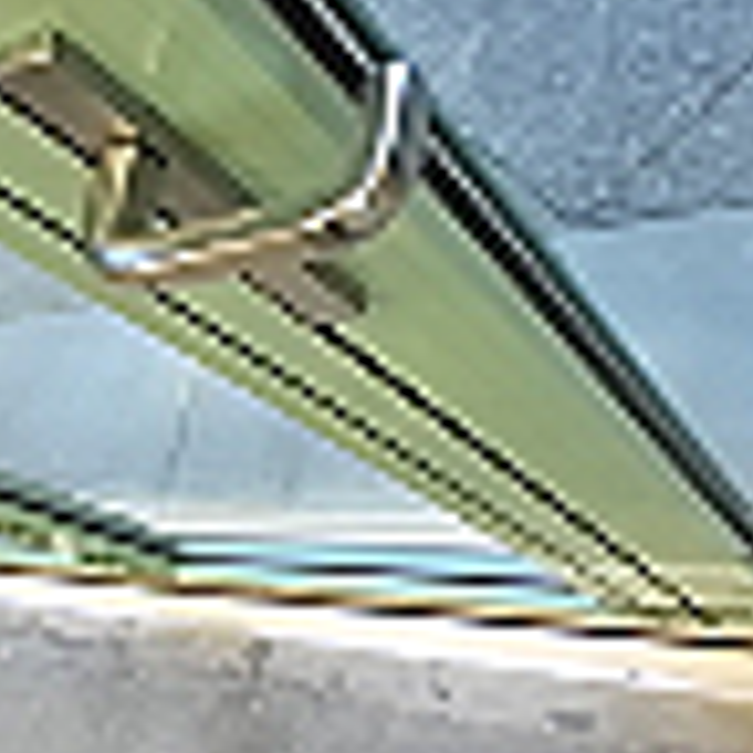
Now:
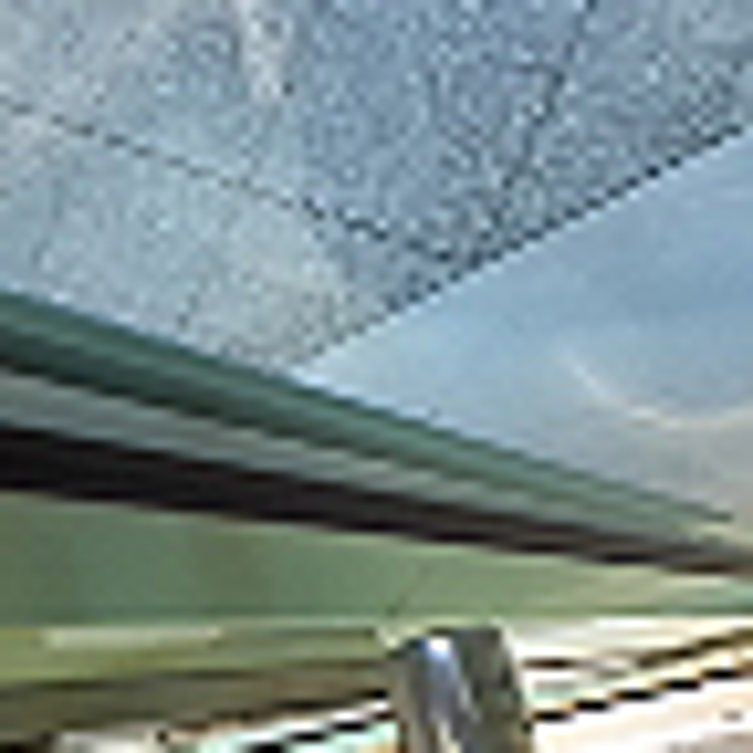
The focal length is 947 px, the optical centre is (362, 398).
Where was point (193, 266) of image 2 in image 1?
hidden
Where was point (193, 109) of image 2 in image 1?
out of view
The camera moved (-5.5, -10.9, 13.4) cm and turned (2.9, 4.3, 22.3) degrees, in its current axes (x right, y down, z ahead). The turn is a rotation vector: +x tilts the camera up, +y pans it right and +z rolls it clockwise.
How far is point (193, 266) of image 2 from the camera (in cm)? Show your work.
In image 1: hidden, so can't triangulate
Estimated depth ≈ 144.5 cm
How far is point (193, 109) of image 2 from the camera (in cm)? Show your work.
In image 1: out of view, so can't triangulate
Estimated depth ≈ 144.6 cm
